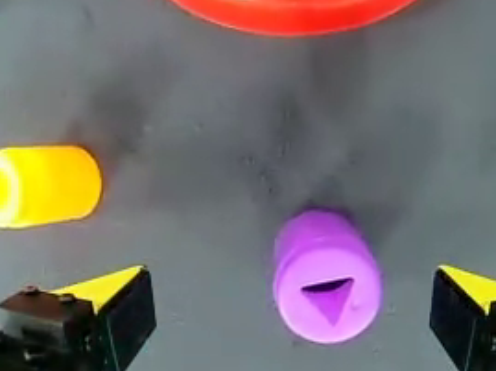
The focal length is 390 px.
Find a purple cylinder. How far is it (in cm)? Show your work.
Pixel: (325, 287)
Opposite edges: (275, 276), (378, 276)
Apparent span = 378 − 275 = 103 px
Actual span ≈ 2.8 cm
Distance from the camera = focal length × actual span / apparent span = 390 × 2.8 / 103 = 10.6 cm
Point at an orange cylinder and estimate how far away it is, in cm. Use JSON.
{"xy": [23, 185], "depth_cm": 10.3}
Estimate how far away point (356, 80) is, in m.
0.156
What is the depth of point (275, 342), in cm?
14.8
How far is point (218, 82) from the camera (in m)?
0.155
